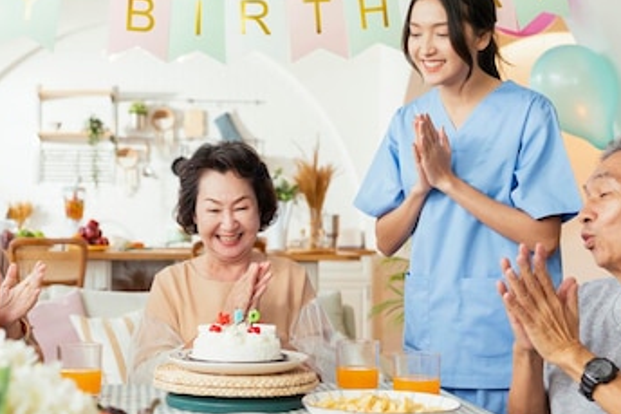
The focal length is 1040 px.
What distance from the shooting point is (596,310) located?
6.07ft

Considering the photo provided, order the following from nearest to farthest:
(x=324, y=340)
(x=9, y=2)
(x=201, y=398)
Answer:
(x=201, y=398), (x=324, y=340), (x=9, y=2)

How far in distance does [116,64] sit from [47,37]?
4.04 m

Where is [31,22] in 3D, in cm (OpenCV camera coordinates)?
(-91, -60, 336)

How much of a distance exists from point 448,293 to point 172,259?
3.66 meters

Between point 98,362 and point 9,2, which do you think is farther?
point 9,2

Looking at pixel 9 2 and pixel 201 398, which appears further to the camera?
pixel 9 2

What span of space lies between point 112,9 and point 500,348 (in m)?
1.84

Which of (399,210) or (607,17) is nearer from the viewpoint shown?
(399,210)

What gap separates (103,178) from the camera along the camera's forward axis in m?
7.35

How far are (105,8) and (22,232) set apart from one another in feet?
6.48

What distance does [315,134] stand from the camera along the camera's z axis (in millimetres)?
7523

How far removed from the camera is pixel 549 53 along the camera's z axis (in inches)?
158

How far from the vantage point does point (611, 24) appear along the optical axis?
3725mm

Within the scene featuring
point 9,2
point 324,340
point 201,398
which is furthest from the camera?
point 9,2

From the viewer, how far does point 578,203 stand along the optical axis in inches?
88.1

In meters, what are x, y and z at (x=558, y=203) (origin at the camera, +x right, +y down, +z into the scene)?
(0.53, -0.01, 2.27)

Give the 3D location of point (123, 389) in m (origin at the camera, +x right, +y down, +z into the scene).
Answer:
(-0.37, 0.36, 2.02)

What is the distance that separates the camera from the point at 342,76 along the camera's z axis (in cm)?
748

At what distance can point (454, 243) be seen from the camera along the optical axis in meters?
2.30

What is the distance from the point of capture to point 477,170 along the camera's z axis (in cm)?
234

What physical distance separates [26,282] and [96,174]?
5.48 metres

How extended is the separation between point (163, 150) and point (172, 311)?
17.0 ft
